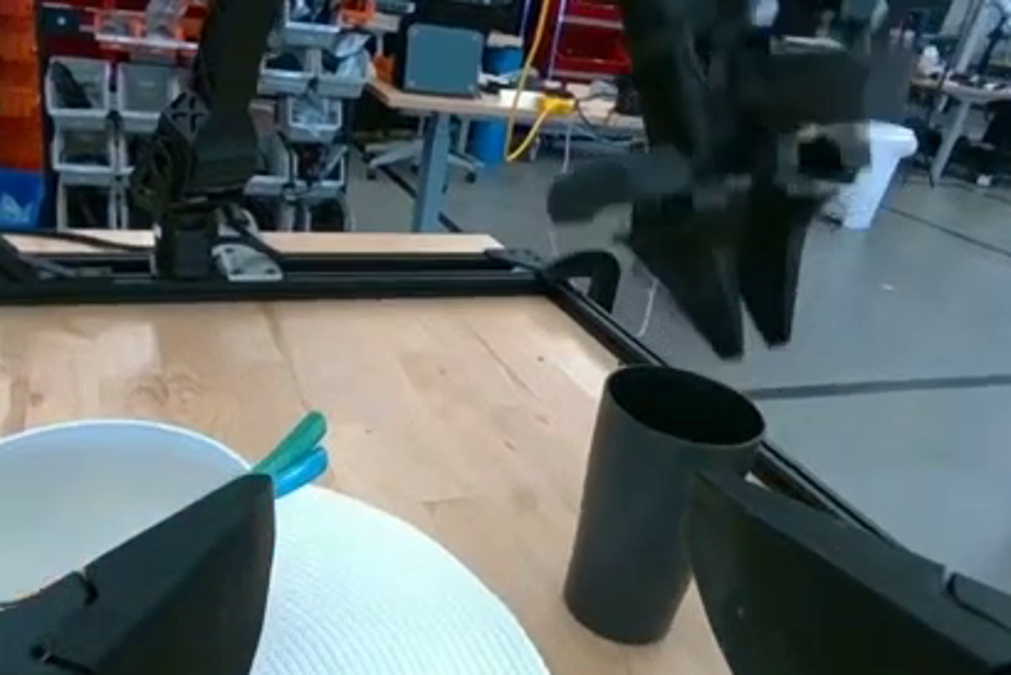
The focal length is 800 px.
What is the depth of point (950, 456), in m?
2.363
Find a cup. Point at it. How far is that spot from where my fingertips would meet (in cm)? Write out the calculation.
Where the fingertips would meet: at (474, 502), depth ≈ 10.9 cm
Cup: at (661, 396), depth ≈ 41.1 cm
Ahead = object depth − fingertip depth = 41.1 − 10.9 = 30.2 cm
Right of the fingertips ≈ 12.6 cm
Down from the fingertips ≈ -0.3 cm
Distance = √(ahead² + right² + down²) = √(30.2² + 12.6² + (-0.3)²) = 32.7 cm
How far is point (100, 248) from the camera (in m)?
0.790
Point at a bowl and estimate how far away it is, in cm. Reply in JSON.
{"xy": [45, 498], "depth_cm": 39.0}
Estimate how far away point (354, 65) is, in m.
2.214
